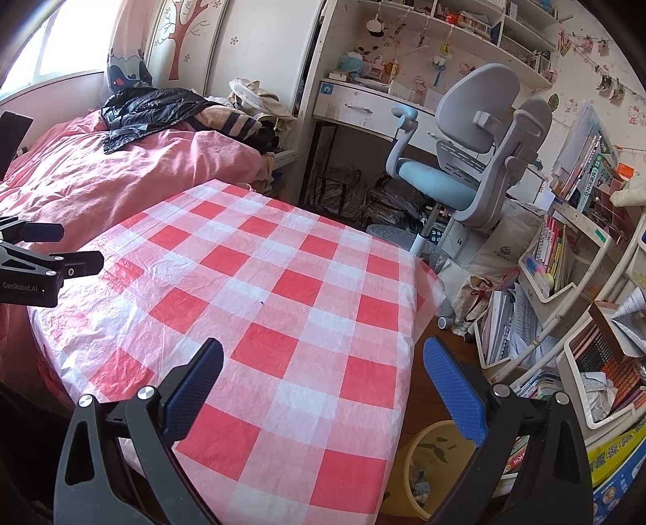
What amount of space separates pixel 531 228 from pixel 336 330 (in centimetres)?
84.5

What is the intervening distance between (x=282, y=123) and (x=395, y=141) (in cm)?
53.3

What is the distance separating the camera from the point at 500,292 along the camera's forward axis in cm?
72.7

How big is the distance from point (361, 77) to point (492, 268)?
1.179m

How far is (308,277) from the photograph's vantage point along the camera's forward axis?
358 mm

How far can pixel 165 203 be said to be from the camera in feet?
1.367

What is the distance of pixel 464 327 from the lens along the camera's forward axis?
924 mm

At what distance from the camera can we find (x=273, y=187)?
1.162 metres

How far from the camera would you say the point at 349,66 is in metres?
1.036

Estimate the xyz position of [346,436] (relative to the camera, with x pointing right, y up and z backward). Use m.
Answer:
(0.021, -0.149, -0.188)

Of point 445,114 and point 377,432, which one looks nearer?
point 377,432

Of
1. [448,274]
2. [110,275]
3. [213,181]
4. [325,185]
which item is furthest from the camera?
[325,185]

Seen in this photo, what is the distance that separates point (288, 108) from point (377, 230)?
737mm

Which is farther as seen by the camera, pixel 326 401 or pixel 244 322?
pixel 244 322

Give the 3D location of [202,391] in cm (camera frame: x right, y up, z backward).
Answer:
(-5.2, -5.2, -8.9)

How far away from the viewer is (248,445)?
0.539ft

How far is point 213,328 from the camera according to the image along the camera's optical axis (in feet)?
0.824
